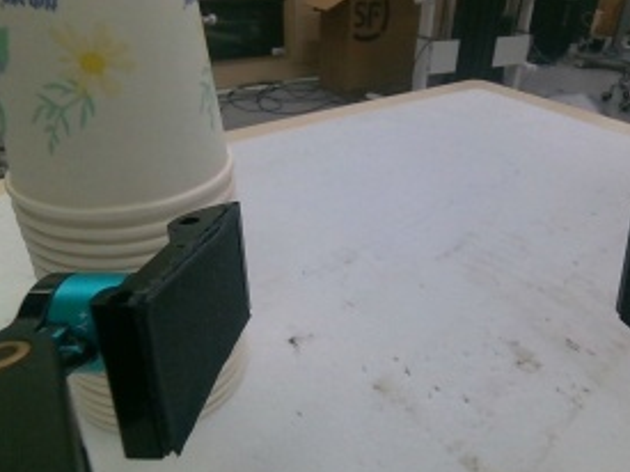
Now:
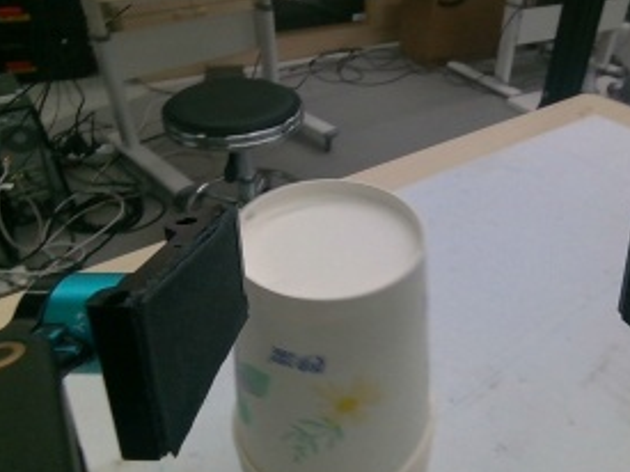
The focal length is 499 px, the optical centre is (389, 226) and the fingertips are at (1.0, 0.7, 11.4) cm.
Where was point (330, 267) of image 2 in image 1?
out of view
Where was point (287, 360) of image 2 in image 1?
out of view
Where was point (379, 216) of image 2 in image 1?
out of view
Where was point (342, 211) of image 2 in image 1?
out of view
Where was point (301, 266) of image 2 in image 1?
out of view
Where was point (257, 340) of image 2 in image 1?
out of view
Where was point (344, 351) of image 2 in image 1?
out of view
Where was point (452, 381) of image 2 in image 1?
[307, 259]
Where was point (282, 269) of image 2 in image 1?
out of view
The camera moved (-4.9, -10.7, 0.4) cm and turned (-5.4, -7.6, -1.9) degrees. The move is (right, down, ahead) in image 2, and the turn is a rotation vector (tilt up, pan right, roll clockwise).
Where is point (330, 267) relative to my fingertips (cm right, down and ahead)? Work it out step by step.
Match in image 1: out of view, so can't triangulate
Estimated depth: about 12.4 cm
Right of the camera = (x - centre x) * depth / focal length = (330 - 389) * 12.4 / 499 = -1.5 cm
Down from the camera = (y - centre y) * depth / focal length = (267 - 226) * 12.4 / 499 = 1.0 cm
Offset = (right, down, depth) - fingertips = (-1.5, 1.0, 12.4) - (1.0, 0.7, 11.4) = (-2.5, 0.3, 1.0) cm
Between the fingers? maybe
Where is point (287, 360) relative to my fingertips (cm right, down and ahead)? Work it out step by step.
Match in image 1: out of view, so can't triangulate
Estimated depth: about 12.5 cm
Right of the camera = (x - centre x) * depth / focal length = (287 - 389) * 12.5 / 499 = -2.6 cm
Down from the camera = (y - centre y) * depth / focal length = (360 - 226) * 12.5 / 499 = 3.4 cm
Offset = (right, down, depth) - fingertips = (-2.6, 3.4, 12.5) - (1.0, 0.7, 11.4) = (-3.6, 2.7, 1.1) cm
Between the fingers? no
